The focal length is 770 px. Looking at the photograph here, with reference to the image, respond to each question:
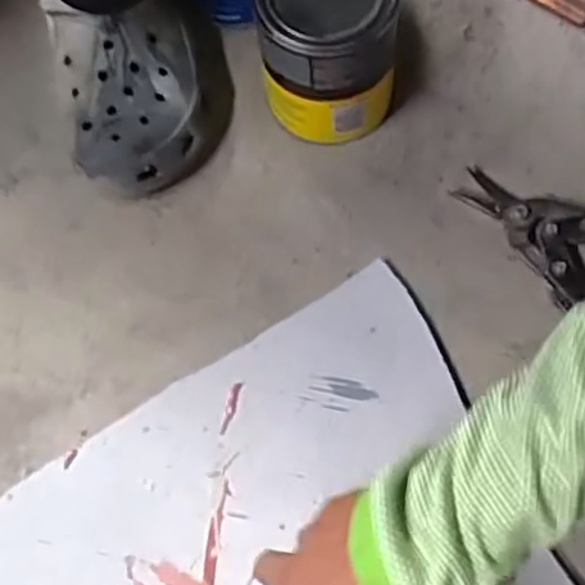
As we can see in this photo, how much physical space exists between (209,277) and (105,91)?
165 millimetres

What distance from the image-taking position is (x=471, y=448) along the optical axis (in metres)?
0.365

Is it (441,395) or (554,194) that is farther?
(554,194)

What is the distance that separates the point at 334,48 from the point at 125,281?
237 mm

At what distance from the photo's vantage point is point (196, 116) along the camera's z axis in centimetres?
63.0

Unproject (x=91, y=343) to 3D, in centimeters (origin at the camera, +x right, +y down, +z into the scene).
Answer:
(-14.8, 3.7, 58.7)

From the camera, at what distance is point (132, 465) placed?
0.543m

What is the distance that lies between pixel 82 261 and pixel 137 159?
90 millimetres

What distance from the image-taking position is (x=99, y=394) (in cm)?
57.3

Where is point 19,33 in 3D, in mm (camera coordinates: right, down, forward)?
(-230, -220, 668)

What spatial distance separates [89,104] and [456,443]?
39.4cm

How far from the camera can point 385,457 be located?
0.538 metres

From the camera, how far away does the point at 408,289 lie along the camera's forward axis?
57.6 cm

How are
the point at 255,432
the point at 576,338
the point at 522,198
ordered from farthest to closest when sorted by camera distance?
the point at 522,198 → the point at 255,432 → the point at 576,338

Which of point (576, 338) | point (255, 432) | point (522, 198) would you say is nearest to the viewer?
point (576, 338)

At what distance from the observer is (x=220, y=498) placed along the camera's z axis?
0.532 metres

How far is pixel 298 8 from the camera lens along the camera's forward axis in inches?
21.01

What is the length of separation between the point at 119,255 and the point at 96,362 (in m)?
0.085

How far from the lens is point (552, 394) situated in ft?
1.110

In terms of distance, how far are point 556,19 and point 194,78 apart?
1.052 feet

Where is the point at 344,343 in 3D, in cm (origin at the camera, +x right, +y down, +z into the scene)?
(3.9, 3.7, 56.2)

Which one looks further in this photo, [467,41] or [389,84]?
[467,41]
